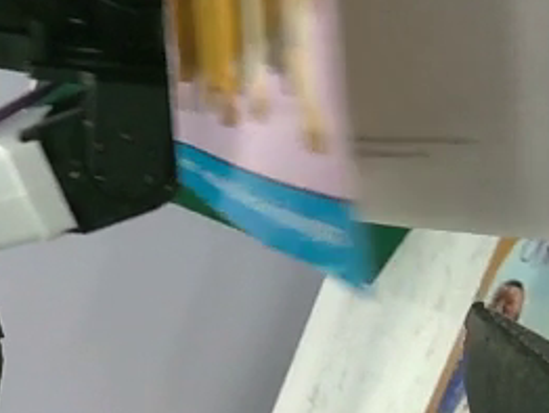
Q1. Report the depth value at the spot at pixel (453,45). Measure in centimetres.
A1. 8.8 centimetres

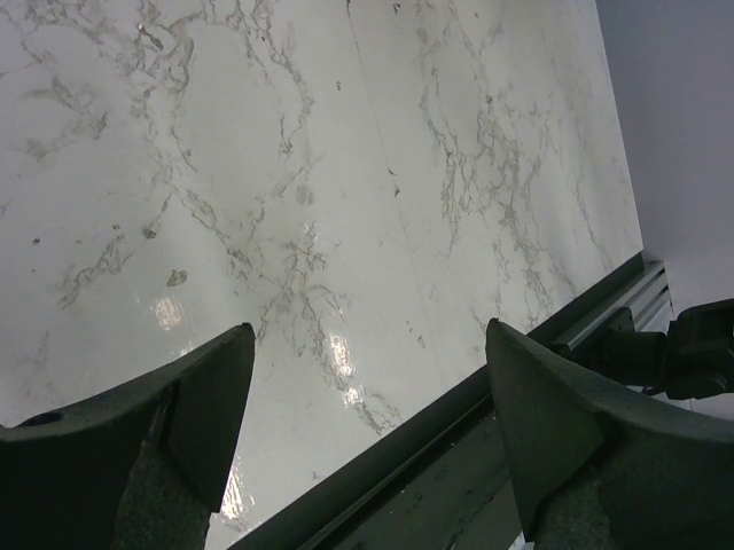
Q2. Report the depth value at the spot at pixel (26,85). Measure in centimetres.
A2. 18.8 centimetres

